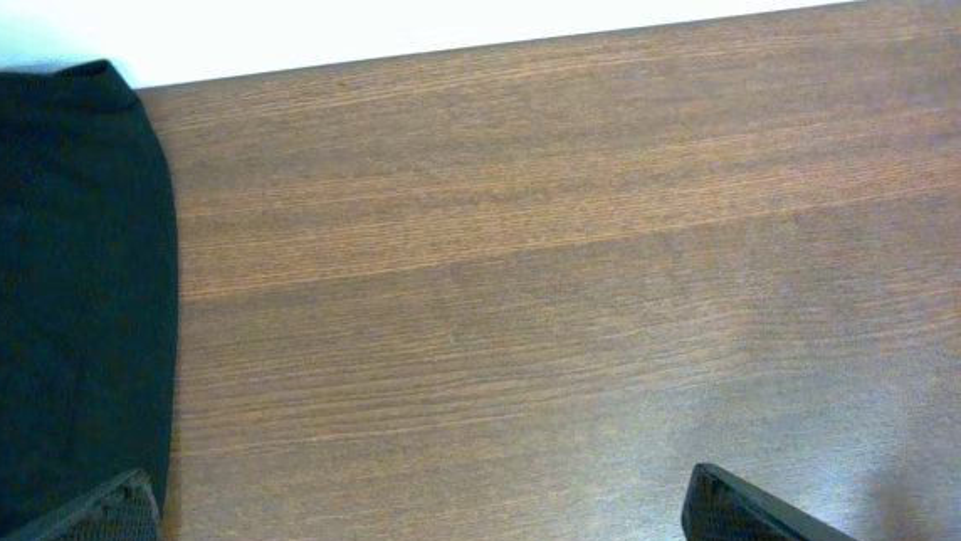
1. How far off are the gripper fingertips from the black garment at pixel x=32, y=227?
363 mm
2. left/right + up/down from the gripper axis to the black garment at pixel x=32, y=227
left: 251 mm, down: 36 mm
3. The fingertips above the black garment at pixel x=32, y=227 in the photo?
no
